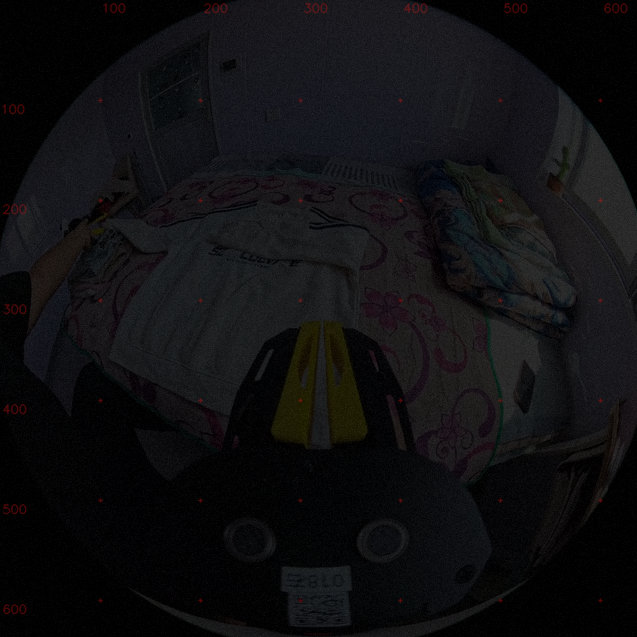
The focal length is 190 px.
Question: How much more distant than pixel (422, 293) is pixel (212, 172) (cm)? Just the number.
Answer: 35.4

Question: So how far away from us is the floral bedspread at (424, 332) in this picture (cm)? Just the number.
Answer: 36.7

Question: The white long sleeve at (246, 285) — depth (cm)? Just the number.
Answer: 38.5

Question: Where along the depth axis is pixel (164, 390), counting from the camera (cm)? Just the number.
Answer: 27.4

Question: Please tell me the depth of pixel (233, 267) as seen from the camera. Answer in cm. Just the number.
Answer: 41.2

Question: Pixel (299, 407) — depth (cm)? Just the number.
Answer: 7.0

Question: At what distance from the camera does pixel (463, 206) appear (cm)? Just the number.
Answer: 48.2

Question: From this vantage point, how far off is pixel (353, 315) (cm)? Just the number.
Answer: 36.0

